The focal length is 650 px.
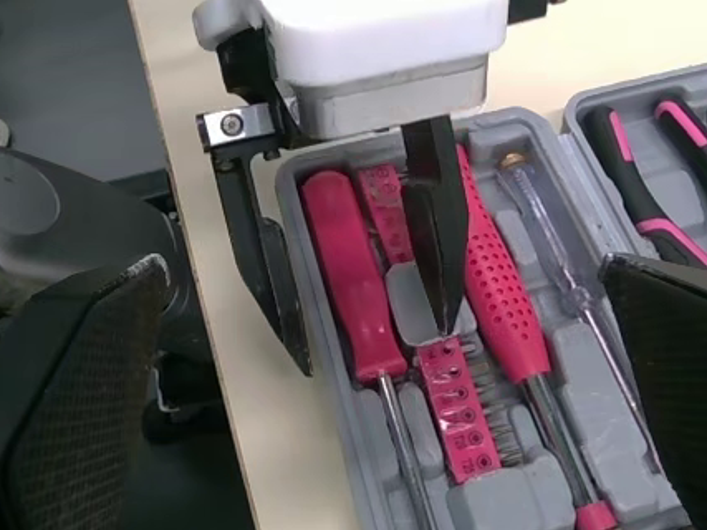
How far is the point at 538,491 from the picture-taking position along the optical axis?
0.22 metres

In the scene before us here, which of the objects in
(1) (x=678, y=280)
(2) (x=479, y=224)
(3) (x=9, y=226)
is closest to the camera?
(1) (x=678, y=280)

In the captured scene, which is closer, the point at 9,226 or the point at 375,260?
the point at 375,260

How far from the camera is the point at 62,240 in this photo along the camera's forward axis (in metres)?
0.35

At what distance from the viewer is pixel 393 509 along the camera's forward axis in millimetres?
220

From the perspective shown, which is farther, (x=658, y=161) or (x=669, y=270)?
(x=658, y=161)

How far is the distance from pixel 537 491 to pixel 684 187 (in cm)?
14.2

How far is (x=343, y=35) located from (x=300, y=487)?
0.17m

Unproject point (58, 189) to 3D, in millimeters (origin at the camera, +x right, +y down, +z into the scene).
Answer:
(-170, -44, 366)

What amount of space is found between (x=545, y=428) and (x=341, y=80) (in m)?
0.16

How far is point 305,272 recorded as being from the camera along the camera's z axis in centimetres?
25.2

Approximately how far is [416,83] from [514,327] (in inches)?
5.22

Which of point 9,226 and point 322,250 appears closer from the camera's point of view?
point 322,250

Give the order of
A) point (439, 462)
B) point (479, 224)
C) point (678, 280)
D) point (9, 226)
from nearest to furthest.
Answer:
point (678, 280) → point (439, 462) → point (479, 224) → point (9, 226)

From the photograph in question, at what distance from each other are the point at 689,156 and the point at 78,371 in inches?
10.75

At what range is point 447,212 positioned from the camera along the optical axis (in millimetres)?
211

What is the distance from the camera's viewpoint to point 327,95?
0.12 metres

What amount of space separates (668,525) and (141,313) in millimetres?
198

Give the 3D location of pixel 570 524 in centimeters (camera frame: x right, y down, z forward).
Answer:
(6.9, 8.2, 21.3)

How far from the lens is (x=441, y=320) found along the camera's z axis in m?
0.23

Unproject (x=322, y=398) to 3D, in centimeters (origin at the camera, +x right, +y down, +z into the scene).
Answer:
(-1.2, 4.9, 24.6)

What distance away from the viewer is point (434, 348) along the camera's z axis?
0.23 metres

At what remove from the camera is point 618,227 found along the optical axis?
254 millimetres
